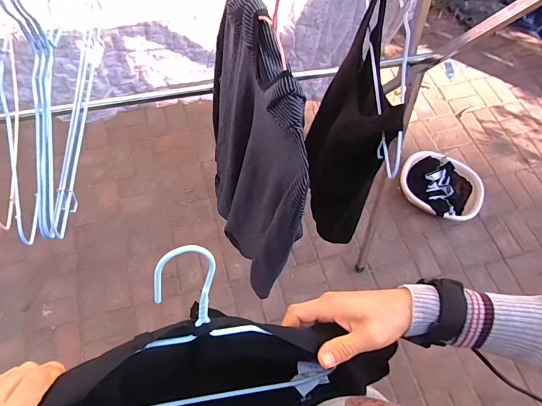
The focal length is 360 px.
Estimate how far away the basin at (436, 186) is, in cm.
161.7
